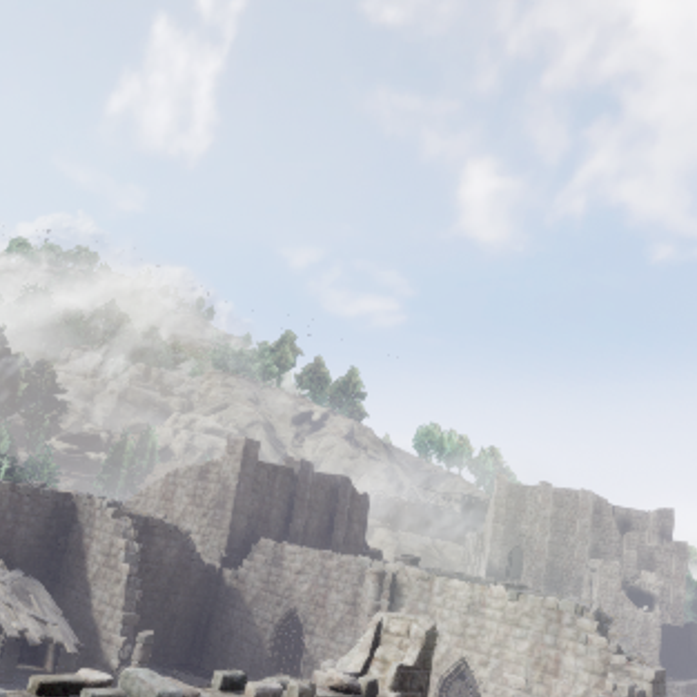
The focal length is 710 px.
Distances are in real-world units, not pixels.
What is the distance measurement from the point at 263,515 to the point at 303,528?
382 cm

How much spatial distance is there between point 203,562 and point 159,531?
3.50 meters

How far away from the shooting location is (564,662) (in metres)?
26.1

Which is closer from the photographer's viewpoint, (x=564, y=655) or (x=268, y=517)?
(x=564, y=655)

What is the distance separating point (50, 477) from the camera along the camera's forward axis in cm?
6535

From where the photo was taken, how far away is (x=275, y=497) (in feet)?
132

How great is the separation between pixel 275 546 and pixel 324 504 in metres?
9.84

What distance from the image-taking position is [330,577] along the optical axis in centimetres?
3212

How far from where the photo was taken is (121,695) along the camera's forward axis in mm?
8080

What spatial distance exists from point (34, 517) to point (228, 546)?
1144cm

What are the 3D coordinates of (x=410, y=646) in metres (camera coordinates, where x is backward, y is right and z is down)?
(-13.45, 1.03, 5.55)

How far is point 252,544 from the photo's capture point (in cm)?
3519

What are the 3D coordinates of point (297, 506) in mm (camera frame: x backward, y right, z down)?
(-41156, -3238, 9309)

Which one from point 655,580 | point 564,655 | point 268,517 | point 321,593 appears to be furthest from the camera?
point 655,580

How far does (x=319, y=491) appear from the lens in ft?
143

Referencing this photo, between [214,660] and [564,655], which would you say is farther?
[214,660]

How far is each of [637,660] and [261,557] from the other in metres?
16.4

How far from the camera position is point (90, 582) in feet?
87.6

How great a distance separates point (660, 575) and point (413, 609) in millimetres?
67071

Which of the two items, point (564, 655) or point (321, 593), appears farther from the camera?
point (321, 593)

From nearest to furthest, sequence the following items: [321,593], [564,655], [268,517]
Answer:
[564,655] → [321,593] → [268,517]

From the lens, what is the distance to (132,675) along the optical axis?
885 centimetres

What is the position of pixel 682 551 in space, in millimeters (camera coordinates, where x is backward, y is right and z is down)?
(-87243, 36082, 23029)
